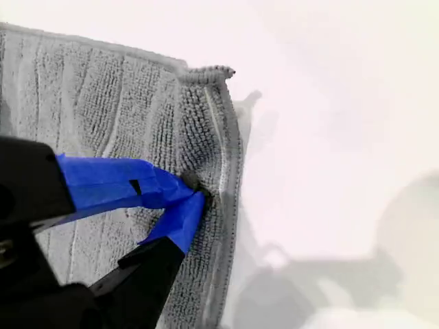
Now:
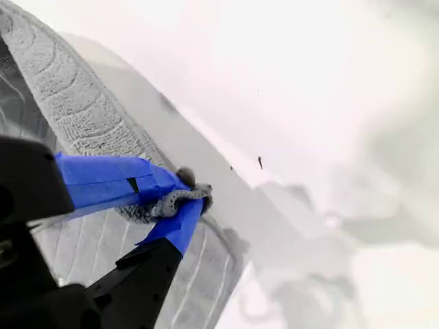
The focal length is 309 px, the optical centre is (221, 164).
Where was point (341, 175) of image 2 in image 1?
out of view
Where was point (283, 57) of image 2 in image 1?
out of view
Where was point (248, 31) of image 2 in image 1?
out of view
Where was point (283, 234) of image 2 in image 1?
out of view
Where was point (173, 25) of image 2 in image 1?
out of view
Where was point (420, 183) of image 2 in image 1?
out of view
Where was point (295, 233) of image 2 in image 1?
out of view
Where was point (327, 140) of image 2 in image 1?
out of view
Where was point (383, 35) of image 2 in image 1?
out of view
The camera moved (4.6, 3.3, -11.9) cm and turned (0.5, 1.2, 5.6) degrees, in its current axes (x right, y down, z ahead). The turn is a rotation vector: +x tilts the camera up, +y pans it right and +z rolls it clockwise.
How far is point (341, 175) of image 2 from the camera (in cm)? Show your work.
Same point in image 1: out of view, so can't triangulate
Estimated depth ≈ 17.8 cm
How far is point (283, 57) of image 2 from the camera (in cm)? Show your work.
Same point in image 1: out of view, so can't triangulate
Estimated depth ≈ 17.7 cm
